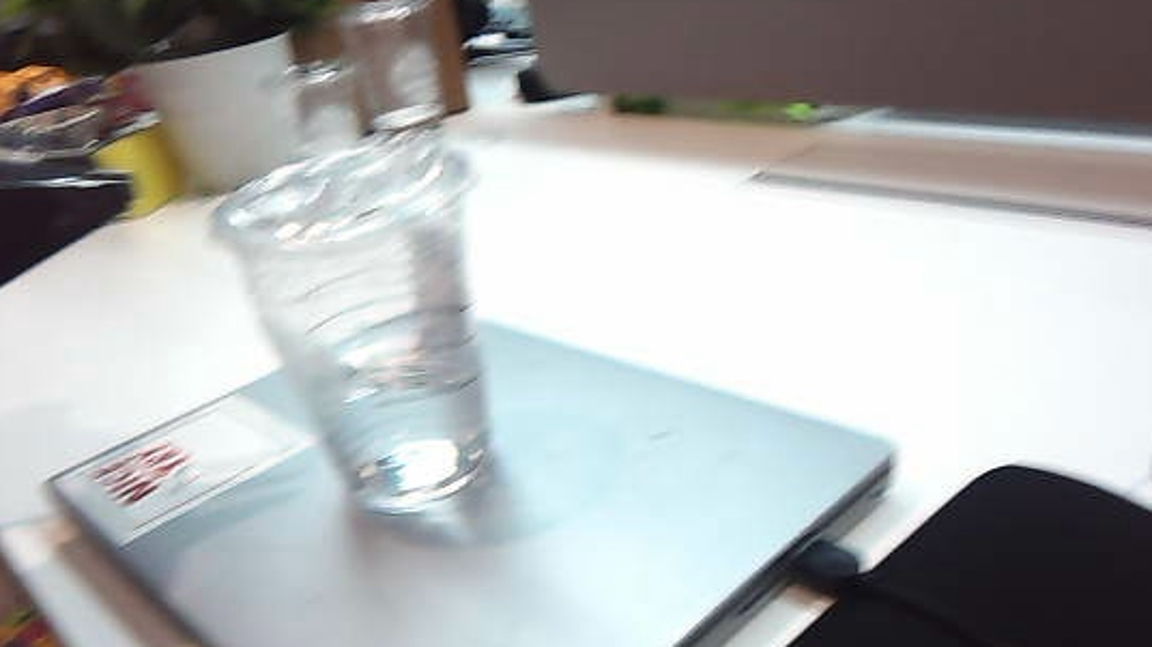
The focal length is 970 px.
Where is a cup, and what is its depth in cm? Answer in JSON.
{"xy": [344, 237], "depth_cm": 32.8}
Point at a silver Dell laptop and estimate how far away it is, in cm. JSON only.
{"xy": [506, 620], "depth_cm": 32.4}
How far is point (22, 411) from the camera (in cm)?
59.7
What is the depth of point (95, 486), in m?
0.451
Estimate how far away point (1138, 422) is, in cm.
40.1
